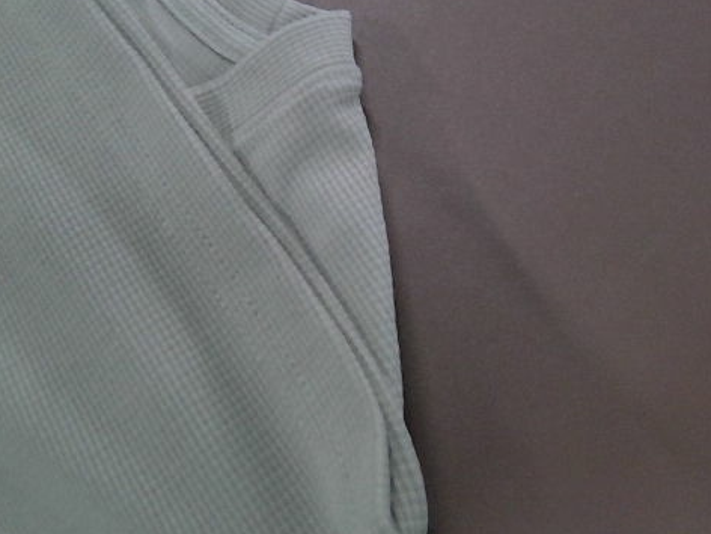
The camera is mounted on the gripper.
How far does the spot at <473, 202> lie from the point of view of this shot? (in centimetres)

19.5 cm.

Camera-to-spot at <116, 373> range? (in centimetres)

18.7 cm.

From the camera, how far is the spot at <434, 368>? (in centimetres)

19.2 cm.

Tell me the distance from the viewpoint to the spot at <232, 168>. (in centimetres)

19.8 cm.

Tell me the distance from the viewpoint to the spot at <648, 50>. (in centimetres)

19.6 cm.

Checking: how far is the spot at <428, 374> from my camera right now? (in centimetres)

19.2 cm.

